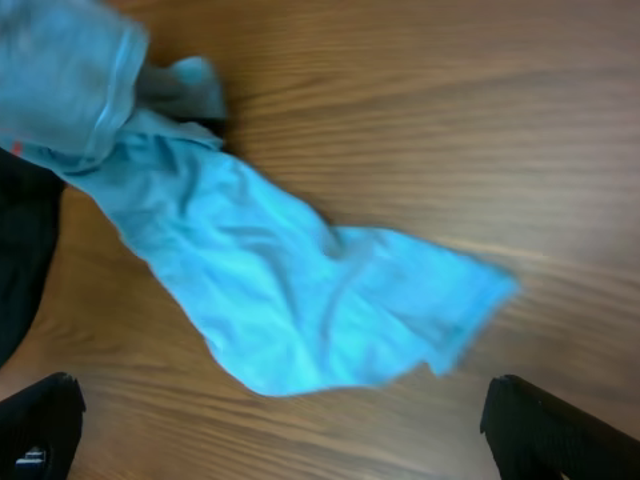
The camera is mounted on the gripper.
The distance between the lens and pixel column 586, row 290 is 27.9 centimeters.
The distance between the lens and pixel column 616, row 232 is 27.4 centimeters.
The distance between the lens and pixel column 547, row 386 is 28.5 centimeters.
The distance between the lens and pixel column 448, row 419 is 30.9 centimeters.
